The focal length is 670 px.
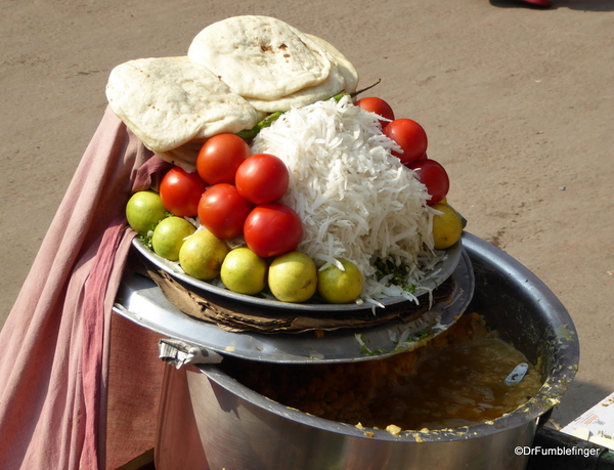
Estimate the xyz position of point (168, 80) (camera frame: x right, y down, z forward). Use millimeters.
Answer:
(-445, -496, 2145)

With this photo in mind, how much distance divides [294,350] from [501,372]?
1.04 metres

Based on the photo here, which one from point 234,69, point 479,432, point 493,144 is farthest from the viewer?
point 493,144

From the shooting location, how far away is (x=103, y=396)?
2.12 meters

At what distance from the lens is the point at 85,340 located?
7.00ft

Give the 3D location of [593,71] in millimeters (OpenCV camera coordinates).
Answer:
(2928, -1676, 6844)

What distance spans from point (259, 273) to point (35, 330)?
89cm

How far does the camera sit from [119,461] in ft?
8.71

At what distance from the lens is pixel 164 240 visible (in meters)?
2.07

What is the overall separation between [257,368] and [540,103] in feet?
16.1

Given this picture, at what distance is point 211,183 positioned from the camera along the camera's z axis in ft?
6.82

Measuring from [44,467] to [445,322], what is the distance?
4.67ft

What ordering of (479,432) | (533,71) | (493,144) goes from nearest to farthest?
(479,432)
(493,144)
(533,71)

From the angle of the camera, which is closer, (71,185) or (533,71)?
(71,185)

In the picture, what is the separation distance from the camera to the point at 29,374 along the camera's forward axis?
7.61 ft

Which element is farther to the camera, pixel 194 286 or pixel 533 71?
pixel 533 71

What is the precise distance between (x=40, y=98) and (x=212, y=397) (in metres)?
4.43

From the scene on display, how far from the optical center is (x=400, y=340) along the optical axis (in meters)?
2.05

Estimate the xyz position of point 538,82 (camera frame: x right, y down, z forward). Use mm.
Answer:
(2294, -1509, 6617)

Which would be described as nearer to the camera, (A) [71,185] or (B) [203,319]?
(B) [203,319]

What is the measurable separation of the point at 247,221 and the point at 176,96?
473 mm

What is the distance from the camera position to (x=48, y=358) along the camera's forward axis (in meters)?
2.36

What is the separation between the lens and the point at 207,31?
2383mm
